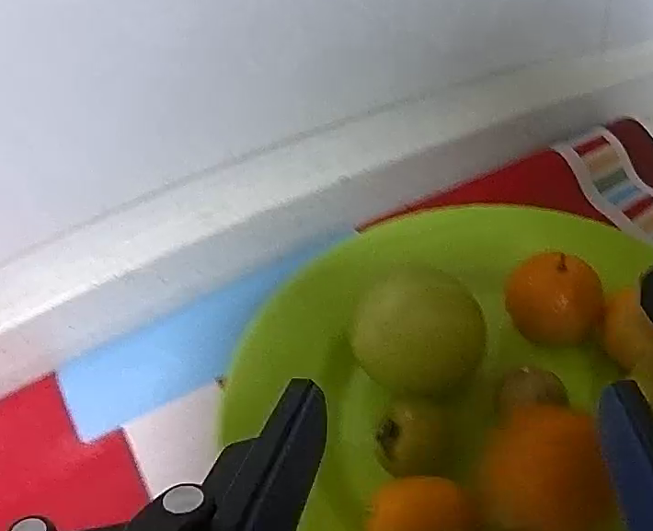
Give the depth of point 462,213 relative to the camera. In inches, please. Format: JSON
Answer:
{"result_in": 10.6}
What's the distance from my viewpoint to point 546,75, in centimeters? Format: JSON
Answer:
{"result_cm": 30.5}
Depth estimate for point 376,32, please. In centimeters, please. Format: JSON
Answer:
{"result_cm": 24.2}
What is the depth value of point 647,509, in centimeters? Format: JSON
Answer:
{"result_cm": 7.5}
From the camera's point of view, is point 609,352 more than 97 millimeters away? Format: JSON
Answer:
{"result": true}
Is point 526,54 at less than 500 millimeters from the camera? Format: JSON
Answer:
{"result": true}
